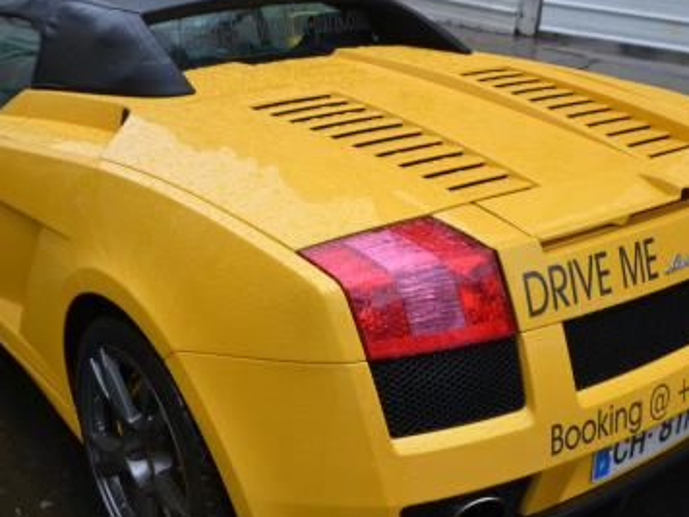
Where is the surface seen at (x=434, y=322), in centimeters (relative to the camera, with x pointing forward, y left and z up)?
(187, -17, -12)

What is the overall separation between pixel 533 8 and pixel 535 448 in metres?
7.77

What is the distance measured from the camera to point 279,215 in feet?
6.62

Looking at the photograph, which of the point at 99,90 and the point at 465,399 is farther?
the point at 99,90

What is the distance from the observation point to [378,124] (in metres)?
2.56

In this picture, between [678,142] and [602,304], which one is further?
[678,142]

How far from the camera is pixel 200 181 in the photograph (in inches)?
87.1

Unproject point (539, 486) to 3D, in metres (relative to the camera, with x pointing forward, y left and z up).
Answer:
(2.04, -0.41, -0.48)

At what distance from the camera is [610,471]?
216 centimetres

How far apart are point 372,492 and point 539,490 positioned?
0.41 metres

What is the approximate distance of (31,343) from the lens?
2857 mm

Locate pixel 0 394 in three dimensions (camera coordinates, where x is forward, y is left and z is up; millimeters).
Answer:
(3463, 1262, -497)

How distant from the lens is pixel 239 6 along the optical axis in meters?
3.28

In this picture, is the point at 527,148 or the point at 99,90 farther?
the point at 99,90

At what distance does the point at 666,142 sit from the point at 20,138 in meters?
1.86

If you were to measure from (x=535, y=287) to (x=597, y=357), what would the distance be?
0.25 m

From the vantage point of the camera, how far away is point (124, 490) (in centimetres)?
257

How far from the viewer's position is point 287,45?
335cm

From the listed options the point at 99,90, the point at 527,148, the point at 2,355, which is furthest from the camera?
the point at 2,355

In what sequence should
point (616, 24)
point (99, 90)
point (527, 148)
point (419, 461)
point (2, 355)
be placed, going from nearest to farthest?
point (419, 461)
point (527, 148)
point (99, 90)
point (2, 355)
point (616, 24)

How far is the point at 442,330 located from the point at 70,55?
1.72 meters

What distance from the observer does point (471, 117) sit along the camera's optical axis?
2652 millimetres

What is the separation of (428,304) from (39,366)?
149cm
